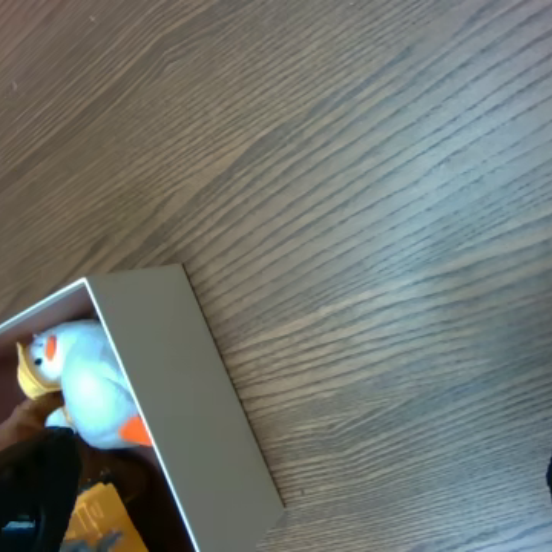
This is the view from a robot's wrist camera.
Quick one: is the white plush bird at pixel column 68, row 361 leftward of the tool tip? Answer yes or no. Yes
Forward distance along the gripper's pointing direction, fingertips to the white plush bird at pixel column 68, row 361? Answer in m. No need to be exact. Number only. 0.21
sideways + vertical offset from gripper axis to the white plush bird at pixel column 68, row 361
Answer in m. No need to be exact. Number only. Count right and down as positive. -0.16, 0.12
